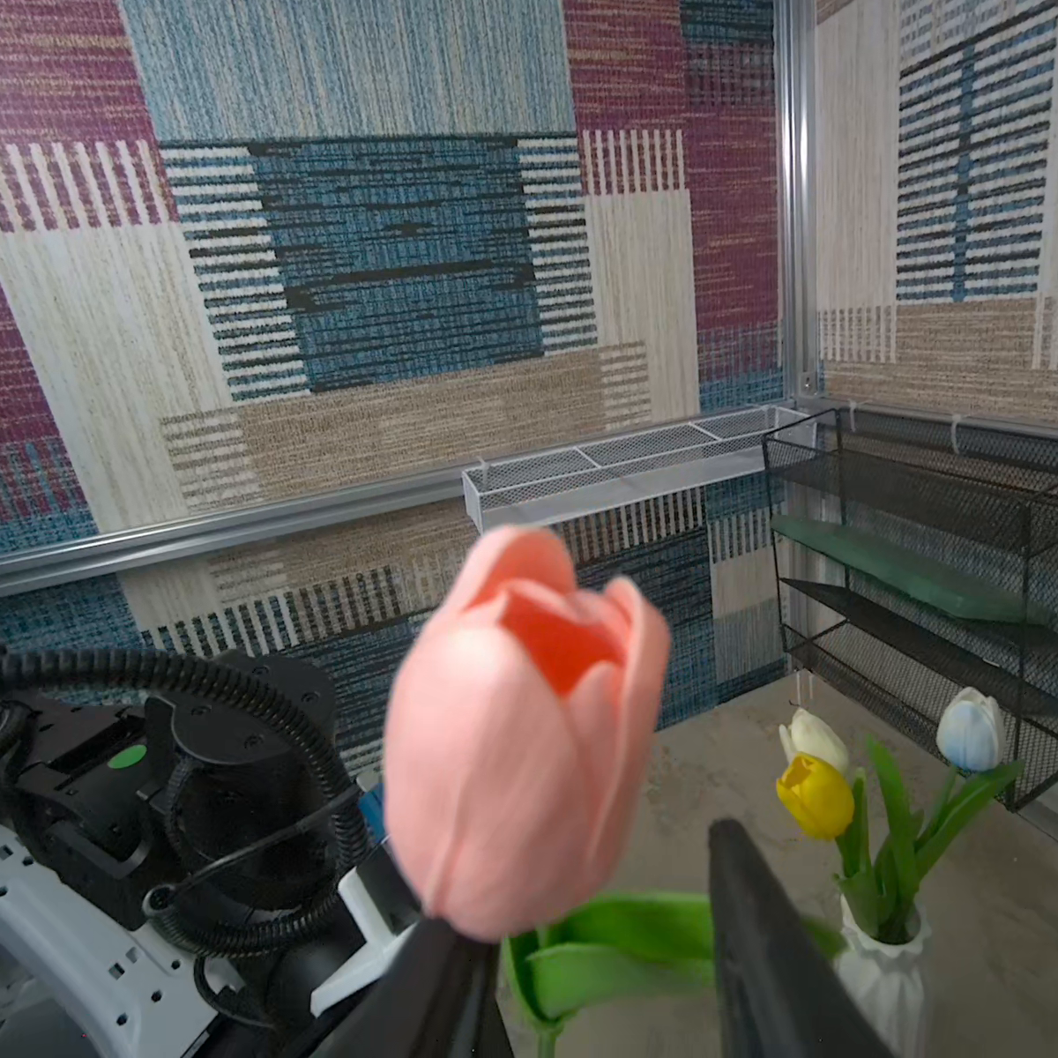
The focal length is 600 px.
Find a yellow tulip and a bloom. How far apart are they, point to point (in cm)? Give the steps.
Yellow tulip: pixel (814, 791), depth ≈ 30.4 cm
Bloom: pixel (972, 721), depth ≈ 34.1 cm
Difference across the image ≈ 10.6 cm
Depth difference = 34.1 - 30.4 = 3.7 cm
Total distance = sqrt(difference across the image^2 + depth difference^2) = sqrt(10.6^2 + 3.7^2) = 11.2 cm
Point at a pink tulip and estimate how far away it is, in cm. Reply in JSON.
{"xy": [514, 828], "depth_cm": 6.9}
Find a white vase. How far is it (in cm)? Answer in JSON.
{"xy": [878, 972], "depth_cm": 36.8}
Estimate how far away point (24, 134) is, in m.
0.48
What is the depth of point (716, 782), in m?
0.75
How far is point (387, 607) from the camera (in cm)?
70.9
